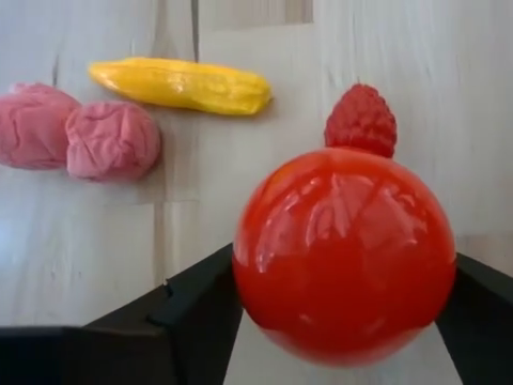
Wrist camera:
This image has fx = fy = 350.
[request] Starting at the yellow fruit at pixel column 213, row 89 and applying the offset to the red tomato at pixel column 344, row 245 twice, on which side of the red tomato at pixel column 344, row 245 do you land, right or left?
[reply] right
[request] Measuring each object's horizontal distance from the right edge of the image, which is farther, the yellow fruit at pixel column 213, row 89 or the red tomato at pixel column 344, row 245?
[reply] the yellow fruit
